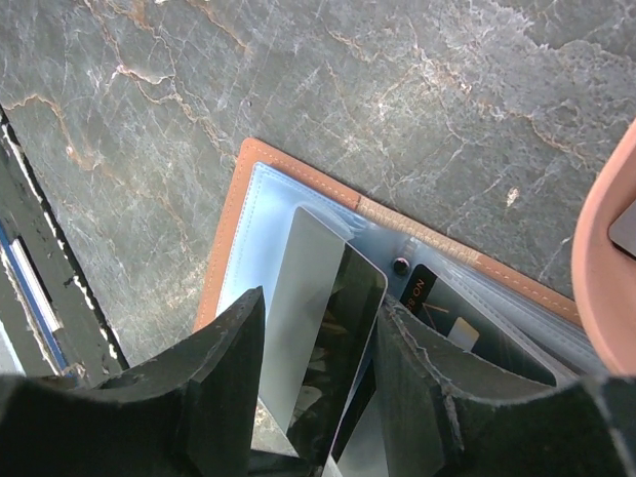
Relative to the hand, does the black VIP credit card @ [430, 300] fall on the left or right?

right

